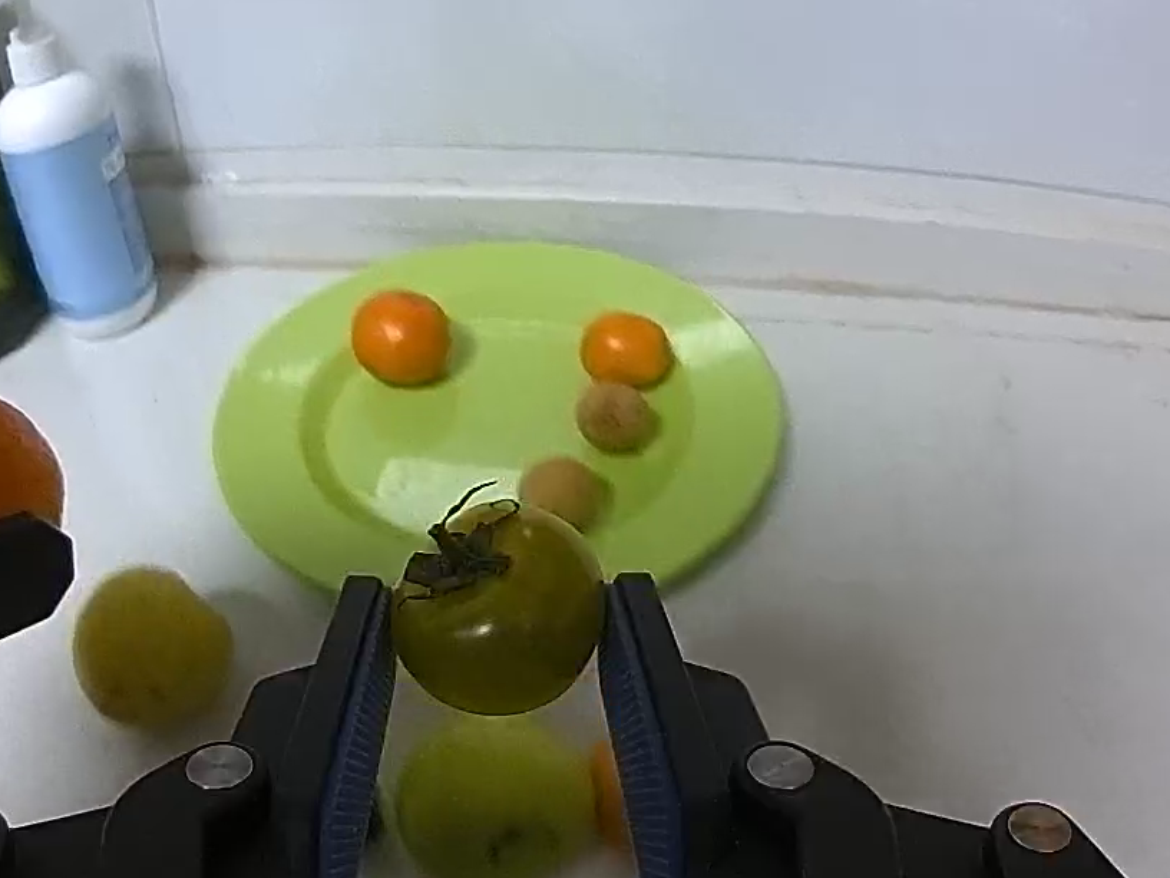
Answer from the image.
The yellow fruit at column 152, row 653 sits 8.9 inches from the camera.
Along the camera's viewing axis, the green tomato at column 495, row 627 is 4.2 inches out.
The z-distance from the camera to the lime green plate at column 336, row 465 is 13.1 inches.
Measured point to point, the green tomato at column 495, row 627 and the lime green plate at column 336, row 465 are 9.2 inches apart.
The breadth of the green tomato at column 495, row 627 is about 1.0 inches.
